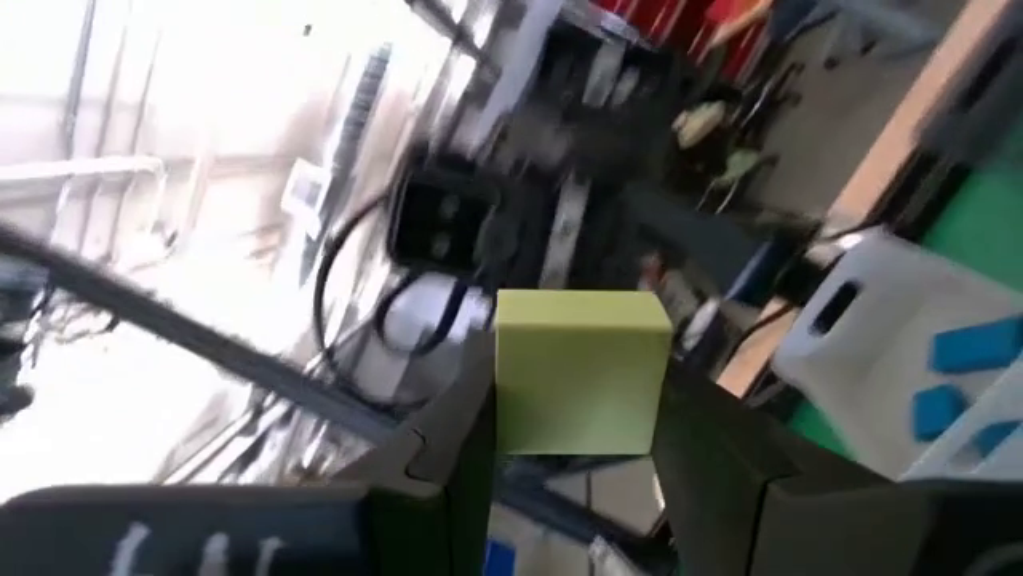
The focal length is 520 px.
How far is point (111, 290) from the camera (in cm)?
56.1
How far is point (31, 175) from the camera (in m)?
2.141
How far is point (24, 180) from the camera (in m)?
2.188
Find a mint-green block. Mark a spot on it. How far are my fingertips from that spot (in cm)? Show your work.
Where the fingertips would meet: at (563, 377), depth: about 10.9 cm
Mint-green block: at (584, 341), depth: about 8.6 cm
Ahead = object depth - fingertip depth = 8.6 - 10.9 = -2.3 cm
Right of the fingertips: about 0.1 cm
Down from the fingertips: about -1.0 cm
Distance = sqrt(ahead^2 + right^2 + down^2) = sqrt((-2.3)^2 + 0.1^2 + (-1.0)^2) = 2.5 cm
